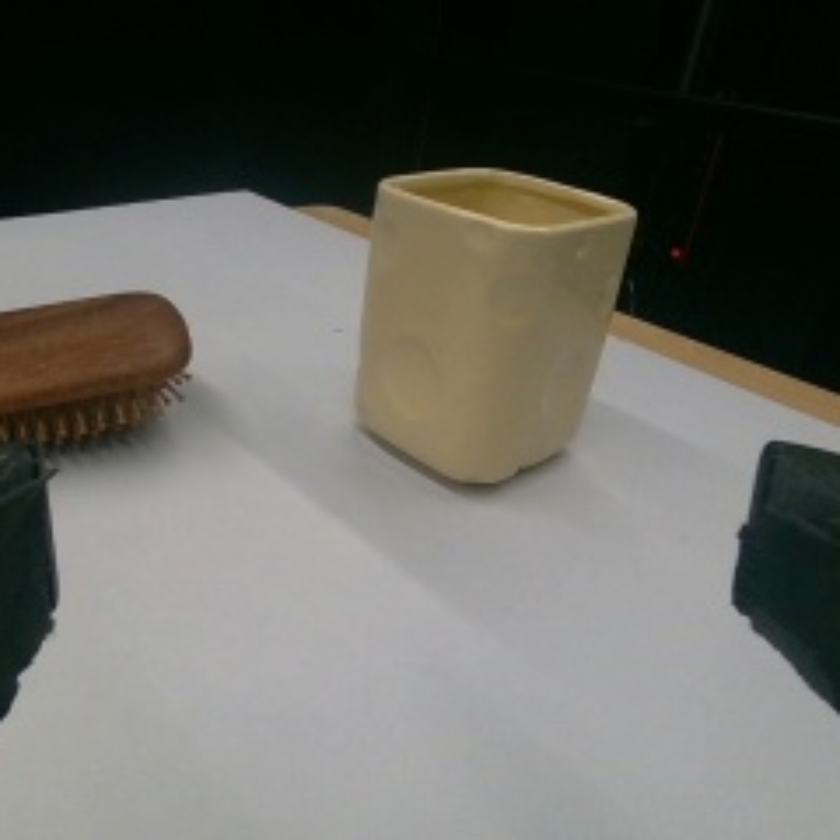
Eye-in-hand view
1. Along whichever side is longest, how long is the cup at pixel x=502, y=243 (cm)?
around 13.7 cm
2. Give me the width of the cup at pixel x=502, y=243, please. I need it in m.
around 0.097 m
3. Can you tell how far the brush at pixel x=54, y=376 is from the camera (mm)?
around 285 mm
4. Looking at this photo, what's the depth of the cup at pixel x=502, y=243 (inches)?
around 10.1 in
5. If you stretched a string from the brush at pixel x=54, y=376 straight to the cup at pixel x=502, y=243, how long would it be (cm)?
around 16.9 cm
